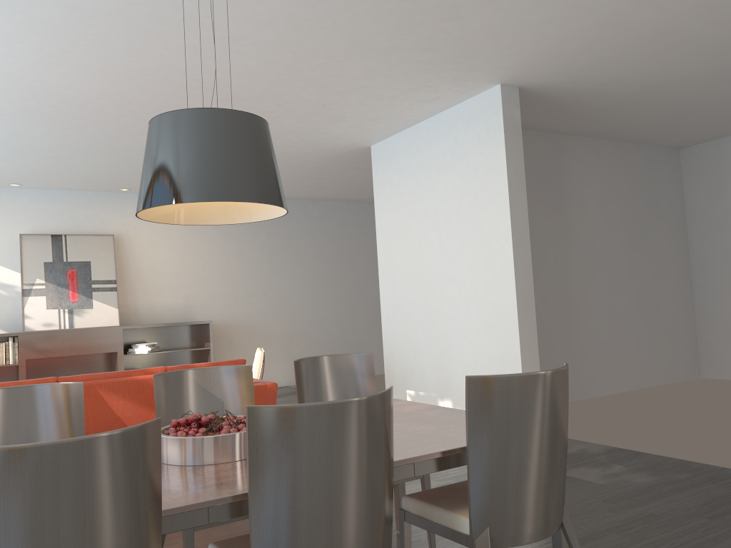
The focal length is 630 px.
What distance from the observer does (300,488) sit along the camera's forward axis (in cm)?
169

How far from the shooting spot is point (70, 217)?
905 cm

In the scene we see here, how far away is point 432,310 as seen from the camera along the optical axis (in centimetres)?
660

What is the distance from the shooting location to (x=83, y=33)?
4222 millimetres

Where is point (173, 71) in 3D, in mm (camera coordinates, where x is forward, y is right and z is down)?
(4959, -1502, -1542)

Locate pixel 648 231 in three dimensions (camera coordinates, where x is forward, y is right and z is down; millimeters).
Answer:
(8255, 3691, -482)

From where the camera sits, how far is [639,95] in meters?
6.25

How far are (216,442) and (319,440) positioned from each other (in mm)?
618

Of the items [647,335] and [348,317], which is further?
[348,317]

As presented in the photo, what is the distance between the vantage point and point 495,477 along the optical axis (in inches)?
82.2

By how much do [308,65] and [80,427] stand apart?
3.32m

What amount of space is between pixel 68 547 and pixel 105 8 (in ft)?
11.4

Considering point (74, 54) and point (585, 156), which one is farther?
point (585, 156)

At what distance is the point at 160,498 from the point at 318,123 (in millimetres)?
5372

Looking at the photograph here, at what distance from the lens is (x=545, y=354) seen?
7.12 metres

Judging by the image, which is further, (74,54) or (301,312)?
(301,312)

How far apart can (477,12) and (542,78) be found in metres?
1.58

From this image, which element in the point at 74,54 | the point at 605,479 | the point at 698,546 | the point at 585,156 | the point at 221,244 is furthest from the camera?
the point at 221,244

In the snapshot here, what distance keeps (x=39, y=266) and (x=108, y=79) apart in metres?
4.54

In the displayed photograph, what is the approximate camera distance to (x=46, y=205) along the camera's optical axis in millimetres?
8910

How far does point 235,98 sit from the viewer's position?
5642mm

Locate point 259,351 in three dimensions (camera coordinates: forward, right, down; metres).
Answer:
(6.68, -1.12, 0.88)

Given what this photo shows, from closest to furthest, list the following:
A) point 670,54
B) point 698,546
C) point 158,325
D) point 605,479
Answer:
point 698,546 < point 605,479 < point 670,54 < point 158,325
